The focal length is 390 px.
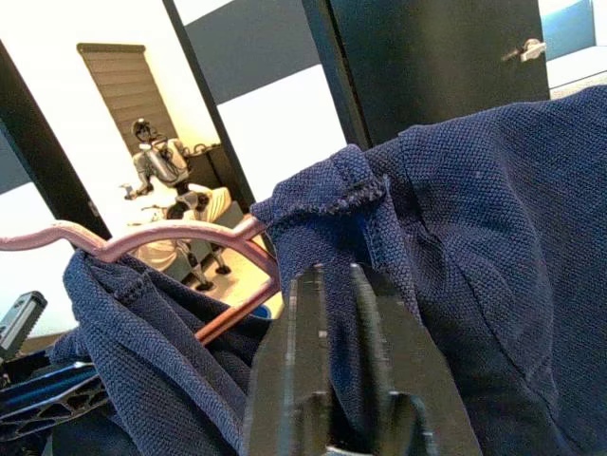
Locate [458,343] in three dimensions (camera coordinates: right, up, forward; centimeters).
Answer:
(4.3, -3.4, 10.5)

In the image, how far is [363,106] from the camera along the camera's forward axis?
973 mm

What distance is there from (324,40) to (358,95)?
0.501 feet

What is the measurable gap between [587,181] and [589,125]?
0.058ft

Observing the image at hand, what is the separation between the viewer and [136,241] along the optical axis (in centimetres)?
14.0

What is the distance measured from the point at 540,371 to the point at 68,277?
14.9 cm

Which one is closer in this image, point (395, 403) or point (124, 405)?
point (395, 403)

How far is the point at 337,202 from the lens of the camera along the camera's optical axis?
0.105 meters

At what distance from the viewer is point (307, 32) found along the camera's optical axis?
91.5 cm

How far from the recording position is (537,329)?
10.4 cm

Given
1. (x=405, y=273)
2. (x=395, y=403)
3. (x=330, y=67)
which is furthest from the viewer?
(x=330, y=67)

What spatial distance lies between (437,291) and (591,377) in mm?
65

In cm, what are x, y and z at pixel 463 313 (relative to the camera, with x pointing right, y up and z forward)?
(4.3, -2.5, 10.3)

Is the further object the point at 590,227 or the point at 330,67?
the point at 330,67

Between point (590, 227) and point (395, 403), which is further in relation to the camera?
point (590, 227)

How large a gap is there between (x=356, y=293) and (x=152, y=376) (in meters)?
0.066

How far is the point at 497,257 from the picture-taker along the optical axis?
9.8 cm

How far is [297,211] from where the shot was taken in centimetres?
10.7

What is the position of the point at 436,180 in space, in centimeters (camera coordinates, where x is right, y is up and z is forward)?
(4.0, 1.2, 11.5)

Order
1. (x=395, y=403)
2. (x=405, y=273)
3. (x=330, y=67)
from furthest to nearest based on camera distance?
(x=330, y=67)
(x=405, y=273)
(x=395, y=403)

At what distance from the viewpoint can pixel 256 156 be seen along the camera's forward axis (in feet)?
3.283

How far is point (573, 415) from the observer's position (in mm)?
121

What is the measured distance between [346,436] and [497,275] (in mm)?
54
